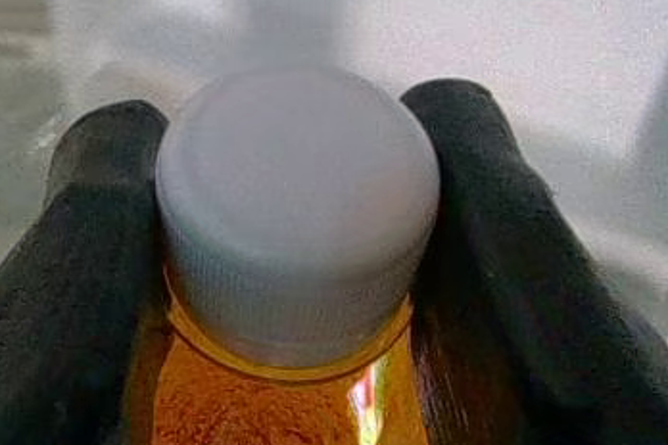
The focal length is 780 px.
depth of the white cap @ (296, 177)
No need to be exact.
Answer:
Around 7 centimetres.
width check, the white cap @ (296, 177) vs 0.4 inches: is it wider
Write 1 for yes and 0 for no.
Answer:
1
